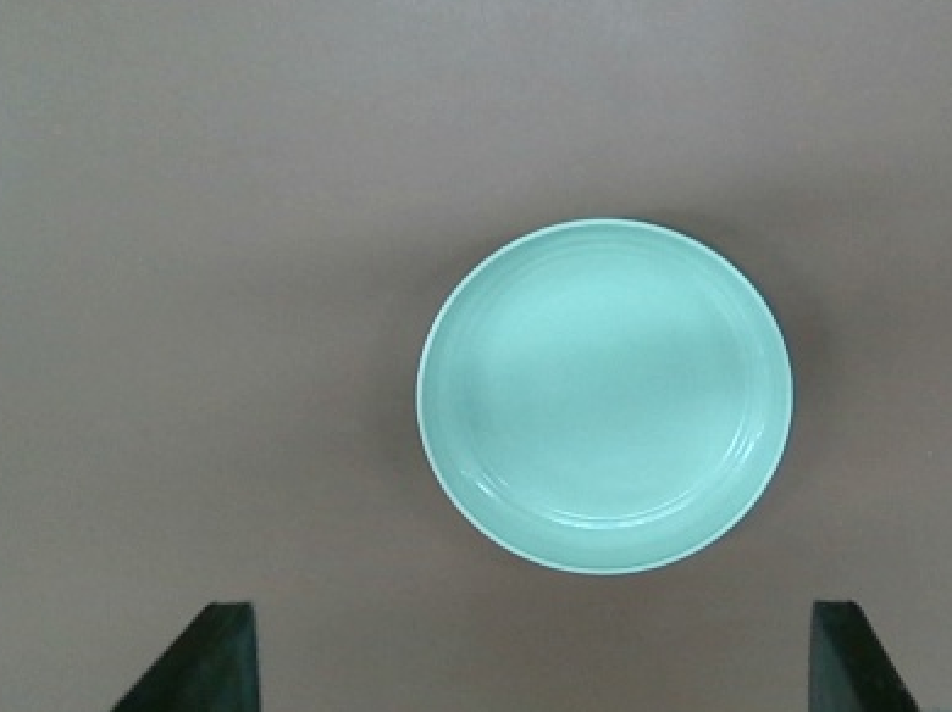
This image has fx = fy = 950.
Is the green plate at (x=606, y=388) sitting left or right of the fingertips? right
